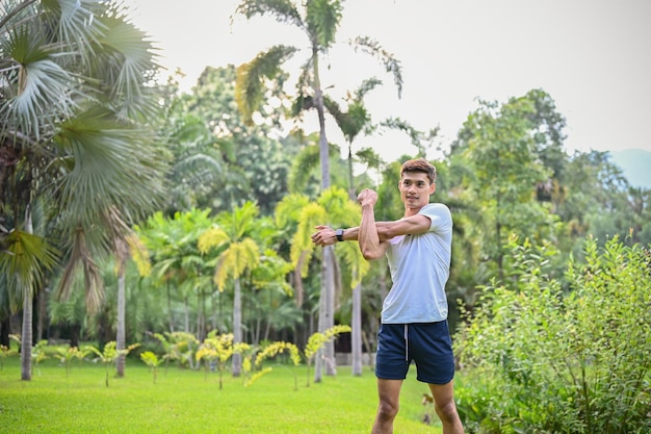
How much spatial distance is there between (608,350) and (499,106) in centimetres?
1705

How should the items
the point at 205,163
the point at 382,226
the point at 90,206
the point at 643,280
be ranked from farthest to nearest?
the point at 205,163, the point at 90,206, the point at 643,280, the point at 382,226

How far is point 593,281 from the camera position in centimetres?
629

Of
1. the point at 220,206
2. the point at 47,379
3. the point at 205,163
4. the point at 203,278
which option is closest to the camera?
the point at 47,379

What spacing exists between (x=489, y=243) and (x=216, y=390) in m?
11.2

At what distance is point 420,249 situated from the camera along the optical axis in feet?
12.7

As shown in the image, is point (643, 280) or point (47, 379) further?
point (47, 379)

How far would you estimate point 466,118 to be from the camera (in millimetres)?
23297

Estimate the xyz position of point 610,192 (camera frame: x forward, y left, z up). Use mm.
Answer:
(25375, -9841, 860)

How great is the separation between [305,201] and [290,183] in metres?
2.46

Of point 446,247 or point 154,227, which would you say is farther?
point 154,227

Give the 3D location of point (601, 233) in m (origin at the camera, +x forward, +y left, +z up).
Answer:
(19.47, -7.30, -0.44)

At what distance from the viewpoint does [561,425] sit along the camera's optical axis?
21.0 ft

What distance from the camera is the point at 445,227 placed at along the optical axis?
155 inches

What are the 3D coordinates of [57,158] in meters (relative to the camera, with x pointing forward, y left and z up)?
(9.56, 3.48, 0.76)

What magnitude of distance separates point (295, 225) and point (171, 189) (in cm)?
491

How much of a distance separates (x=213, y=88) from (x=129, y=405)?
26.5 meters

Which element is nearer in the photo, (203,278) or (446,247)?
(446,247)

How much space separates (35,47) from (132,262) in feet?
51.5

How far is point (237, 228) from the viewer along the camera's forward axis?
18391 mm

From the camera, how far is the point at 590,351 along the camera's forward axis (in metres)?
6.03

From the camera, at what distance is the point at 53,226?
440 inches

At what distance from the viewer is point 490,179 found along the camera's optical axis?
22.4 m
